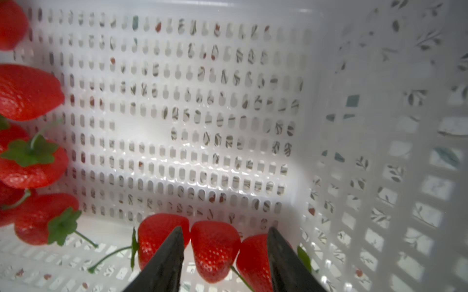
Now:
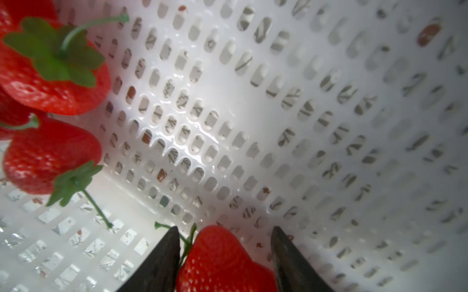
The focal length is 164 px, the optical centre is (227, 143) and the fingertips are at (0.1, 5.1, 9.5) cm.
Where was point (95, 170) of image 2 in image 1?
[76, 214]
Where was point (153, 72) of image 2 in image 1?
[90, 137]
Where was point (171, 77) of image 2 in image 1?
[100, 135]
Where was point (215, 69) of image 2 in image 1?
[121, 118]
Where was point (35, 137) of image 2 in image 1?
[30, 205]
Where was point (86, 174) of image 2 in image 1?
[70, 219]
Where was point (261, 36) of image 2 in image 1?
[143, 92]
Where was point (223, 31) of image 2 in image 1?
[115, 98]
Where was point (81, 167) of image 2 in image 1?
[63, 213]
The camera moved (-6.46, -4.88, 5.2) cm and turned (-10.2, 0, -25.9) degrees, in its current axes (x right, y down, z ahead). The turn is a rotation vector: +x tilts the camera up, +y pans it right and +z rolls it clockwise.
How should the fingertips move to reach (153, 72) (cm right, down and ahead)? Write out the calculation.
In image 1: (90, 137)
Lens distortion: small
Without the rotation = (90, 137) rotated by (10.2, 0, 25.9) degrees = (106, 45)
Parallax in x = 106 - 153 = -47 px
Pixels from centre = 106 - 227 = -121 px
Depth = (focal length · move right - pixels from centre · move ahead) / parallax = (164 · (-6.46) - (-121) · 5.2) / (-47) = (-1059.44 - (-629.2)) / (-47) = -430.24 / (-47) = 9.2 cm
Right of the camera ≈ -4.1 cm
Down from the camera ≈ -3.7 cm
Offset = (right, down, depth) - fingertips = (-4.1, -3.7, 9.2) - (0.1, 5.1, 9.5) = (-4.2, -8.8, -0.3) cm
Between the fingers? no
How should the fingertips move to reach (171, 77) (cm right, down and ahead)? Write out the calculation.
In image 1: (100, 135)
Lens distortion: small
Without the rotation = (100, 135) rotated by (10.2, 0, 25.9) degrees = (117, 47)
Parallax in x = 117 - 171 = -54 px
Pixels from centre = 117 - 227 = -110 px
Depth = (focal length · move right - pixels from centre · move ahead) / parallax = (164 · (-6.46) - (-110) · 5.2) / (-54) = (-1059.44 - (-572)) / (-54) = -487.44 / (-54) = 9.0 cm
Right of the camera ≈ -3.0 cm
Down from the camera ≈ -3.4 cm
Offset = (right, down, depth) - fingertips = (-3.0, -3.4, 9.0) - (0.1, 5.1, 9.5) = (-3.1, -8.5, -0.5) cm
Between the fingers? no
